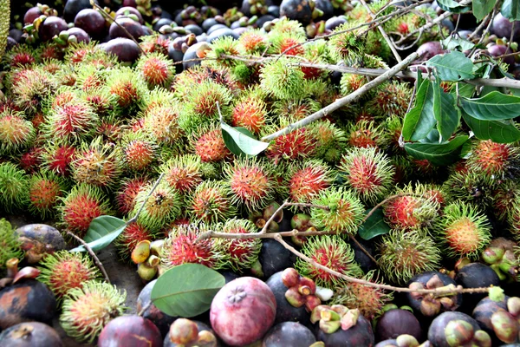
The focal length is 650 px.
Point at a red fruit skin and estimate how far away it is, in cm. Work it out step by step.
Position in the image: (243, 310)
Edge pixels: (222, 339), (264, 283)
Span in the image = sqrt((264 - 222)^2 + (339 - 283)^2) = 70 px
Actual span ≈ 5.9 cm
Distance = focal length * actual span / span in the image = 650 * 5.9 / 70 = 54.8 cm
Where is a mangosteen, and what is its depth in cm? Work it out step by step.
Position in the image: (284, 304)
Edge pixels: (269, 277), (304, 324)
Span in the image = sqrt((304 - 269)^2 + (324 - 277)^2) = 59 px
Actual span ≈ 5.2 cm
Distance = focal length * actual span / span in the image = 650 * 5.2 / 59 = 57.3 cm
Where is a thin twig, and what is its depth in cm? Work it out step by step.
Position in the image: (345, 99)
Edge pixels: (262, 139), (418, 55)
Span in the image = sqrt((418 - 262)^2 + (139 - 55)^2) = 177 px
Actual span ≈ 18.5 cm
Distance = focal length * actual span / span in the image = 650 * 18.5 / 177 = 67.9 cm
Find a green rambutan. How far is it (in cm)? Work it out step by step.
Position in the image: (329, 259)
Edge pixels: (302, 252), (362, 271)
Span in the image = sqrt((362 - 302)^2 + (271 - 252)^2) = 63 px
Actual span ≈ 5.9 cm
Distance = focal length * actual span / span in the image = 650 * 5.9 / 63 = 60.9 cm
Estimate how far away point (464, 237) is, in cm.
61.7
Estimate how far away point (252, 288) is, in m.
0.549
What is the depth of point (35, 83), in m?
0.745
